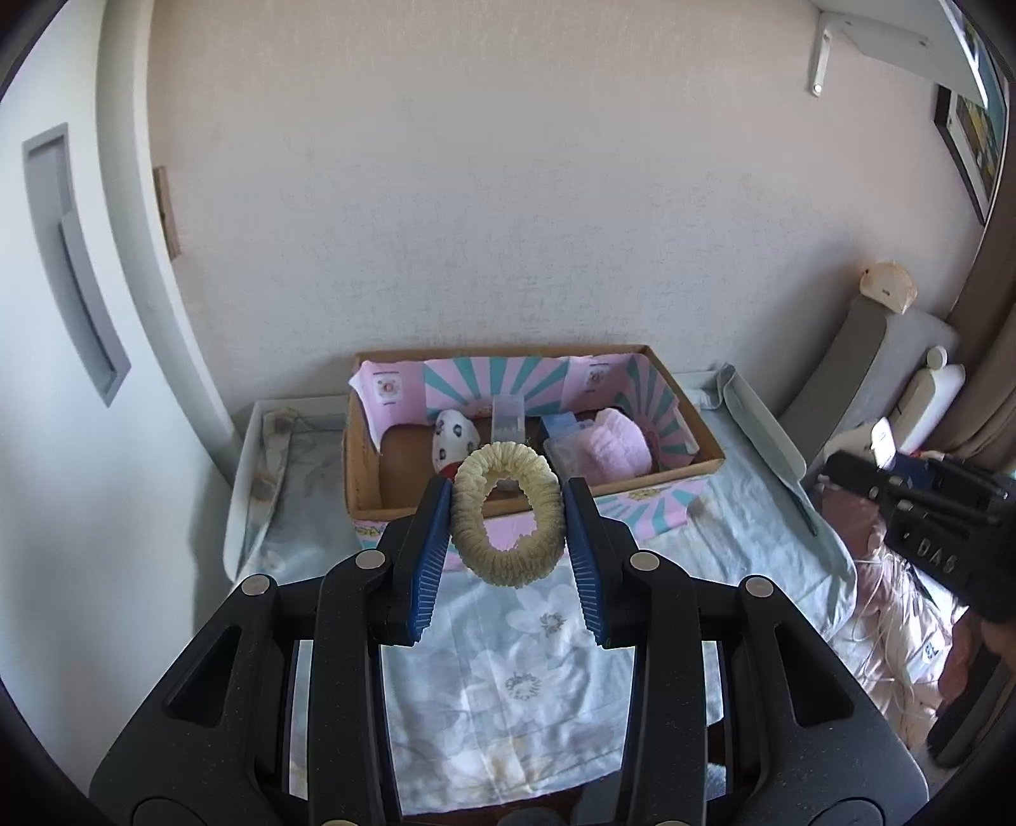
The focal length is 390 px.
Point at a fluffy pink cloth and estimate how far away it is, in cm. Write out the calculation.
Location: (611, 448)
Opposite edges: (577, 454), (644, 437)
Size in pixels = sqrt((644 - 577)^2 + (454 - 437)^2) = 69 px
Actual size ≈ 6.5 cm
Distance from the camera = focal length * actual size / size in pixels = 390 * 6.5 / 69 = 36.7 cm
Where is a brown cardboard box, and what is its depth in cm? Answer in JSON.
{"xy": [386, 486], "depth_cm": 35.2}
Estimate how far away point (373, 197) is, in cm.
25.6
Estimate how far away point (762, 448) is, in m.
0.438
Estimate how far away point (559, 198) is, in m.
0.289
